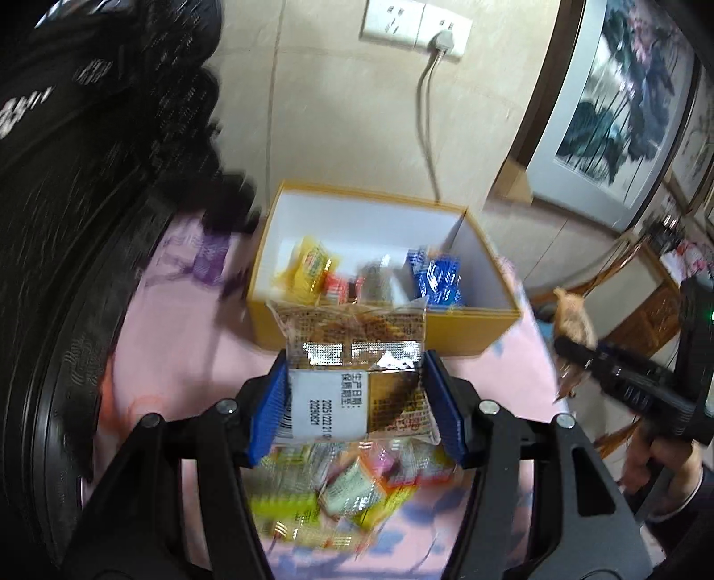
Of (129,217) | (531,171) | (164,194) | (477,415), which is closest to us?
(477,415)

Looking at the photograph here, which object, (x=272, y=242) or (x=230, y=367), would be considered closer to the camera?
(x=230, y=367)

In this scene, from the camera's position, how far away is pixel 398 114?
413 millimetres

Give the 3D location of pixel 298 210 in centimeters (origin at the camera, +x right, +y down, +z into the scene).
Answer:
(-9.4, -12.1, 43.3)

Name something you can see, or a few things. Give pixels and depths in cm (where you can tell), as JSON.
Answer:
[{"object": "clear-film cake packet", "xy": [355, 375]}, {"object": "yellow box", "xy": [473, 333], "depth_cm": 32.2}, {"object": "yellow pack", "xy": [308, 268], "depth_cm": 39.6}]

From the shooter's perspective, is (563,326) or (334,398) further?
(563,326)

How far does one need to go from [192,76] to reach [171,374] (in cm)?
41.1

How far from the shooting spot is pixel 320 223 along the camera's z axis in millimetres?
455

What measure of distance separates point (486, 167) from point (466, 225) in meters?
0.174

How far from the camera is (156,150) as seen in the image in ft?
1.049

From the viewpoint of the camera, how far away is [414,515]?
0.748ft

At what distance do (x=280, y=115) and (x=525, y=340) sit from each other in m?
0.590

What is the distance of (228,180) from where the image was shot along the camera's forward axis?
39.5 cm

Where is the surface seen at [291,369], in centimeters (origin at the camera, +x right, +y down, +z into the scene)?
(-2.8, 3.6, 11.0)

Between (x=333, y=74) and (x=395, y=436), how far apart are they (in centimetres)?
47.6

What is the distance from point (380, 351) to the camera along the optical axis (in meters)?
0.118

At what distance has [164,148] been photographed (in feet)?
1.058

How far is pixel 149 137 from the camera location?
29.7cm
